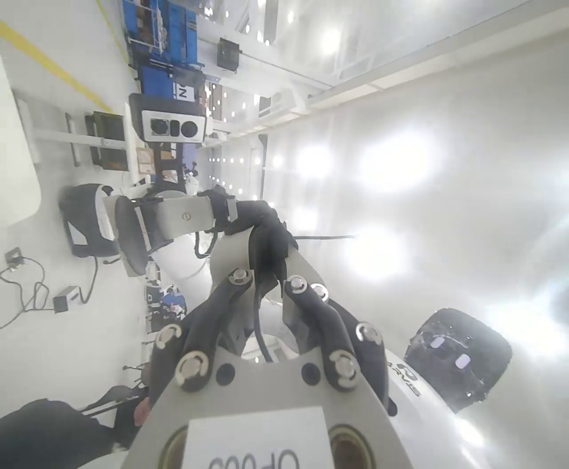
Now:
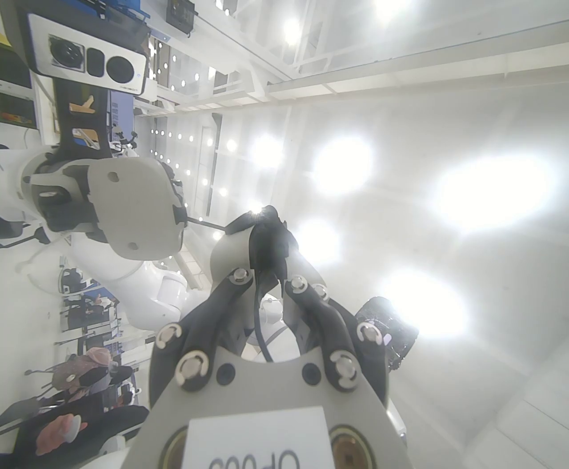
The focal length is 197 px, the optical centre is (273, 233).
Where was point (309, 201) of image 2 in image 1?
[360, 206]
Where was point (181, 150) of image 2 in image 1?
[233, 172]
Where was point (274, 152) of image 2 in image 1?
[319, 161]
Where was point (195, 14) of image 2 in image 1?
[240, 52]
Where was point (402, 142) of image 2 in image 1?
[474, 126]
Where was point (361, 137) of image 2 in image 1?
[417, 130]
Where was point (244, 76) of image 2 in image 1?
[285, 95]
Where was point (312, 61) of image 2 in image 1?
[353, 64]
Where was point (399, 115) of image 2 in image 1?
[466, 97]
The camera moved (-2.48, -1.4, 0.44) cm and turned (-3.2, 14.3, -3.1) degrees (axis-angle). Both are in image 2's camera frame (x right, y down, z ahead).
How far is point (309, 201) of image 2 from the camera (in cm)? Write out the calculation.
Match in image 1: (360, 206)
Lens distortion: small
Corrected for the turn = (360, 206) rotated by (3.2, -14.3, 3.1) degrees = (308, 200)
Shift in x = 308 - 309 = -1 px, too small to triangulate
Depth ≈ 461.4 cm
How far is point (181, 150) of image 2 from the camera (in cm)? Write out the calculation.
Match in image 1: (233, 172)
Lens distortion: small
Corrected for the turn = (233, 172) rotated by (3.2, -14.3, 3.1) degrees = (181, 150)
Shift in x = 181 - 181 = 0 px, too small to triangulate
Depth ≈ 695.7 cm
